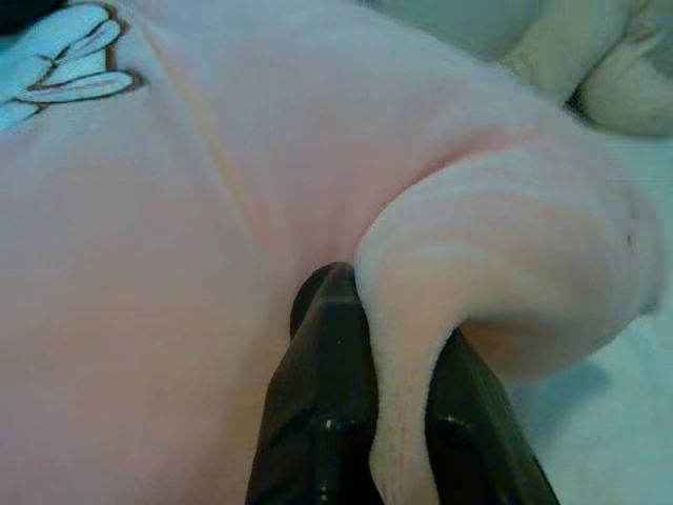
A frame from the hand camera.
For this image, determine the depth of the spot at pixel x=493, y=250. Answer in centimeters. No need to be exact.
Roughly 8 cm.

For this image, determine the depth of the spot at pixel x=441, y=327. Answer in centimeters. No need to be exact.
Roughly 6 cm.

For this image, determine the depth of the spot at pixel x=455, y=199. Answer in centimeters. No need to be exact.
Roughly 9 cm.

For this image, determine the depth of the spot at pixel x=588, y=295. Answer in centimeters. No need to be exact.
Roughly 9 cm.

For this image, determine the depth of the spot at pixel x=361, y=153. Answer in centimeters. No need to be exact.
Roughly 12 cm.

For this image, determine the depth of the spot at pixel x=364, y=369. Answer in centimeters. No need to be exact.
Roughly 6 cm.

